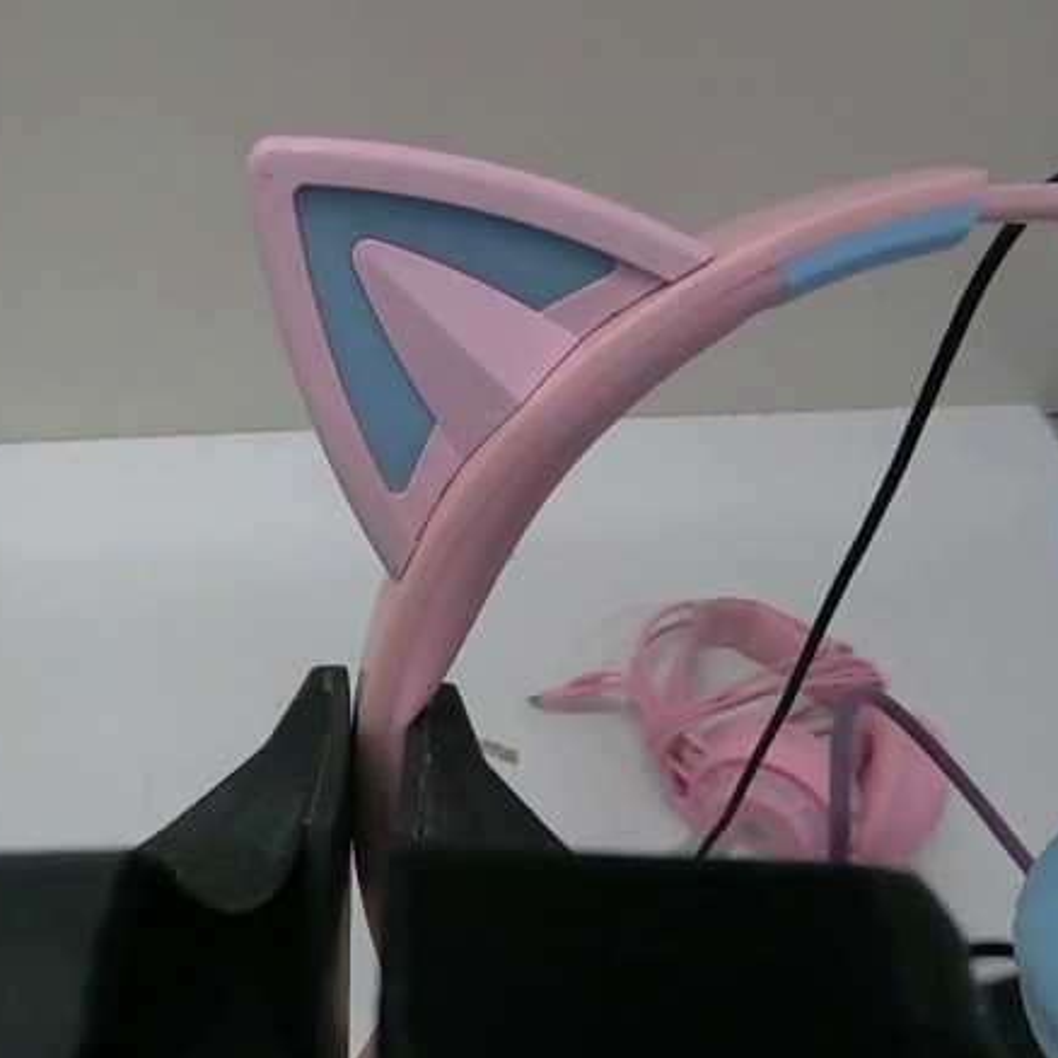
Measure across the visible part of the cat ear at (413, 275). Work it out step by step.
Physical span ≈ 4.0 cm
Edge pixels: (273, 138), (530, 391)
Apparent span = √((530 − 273)² + (391 − 138)²) = 361 px
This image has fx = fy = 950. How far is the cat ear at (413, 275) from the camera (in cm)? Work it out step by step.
Distance = focal length × physical span / apparent span = 950 × 4.0 / 361 = 10.5 cm
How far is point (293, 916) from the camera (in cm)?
6.5
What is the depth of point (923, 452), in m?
0.832
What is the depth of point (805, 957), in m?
0.032
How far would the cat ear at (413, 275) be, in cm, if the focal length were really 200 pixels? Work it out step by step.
Distance = focal length × physical span / apparent span = 200 × 4.0 / 361 = 2.2 cm
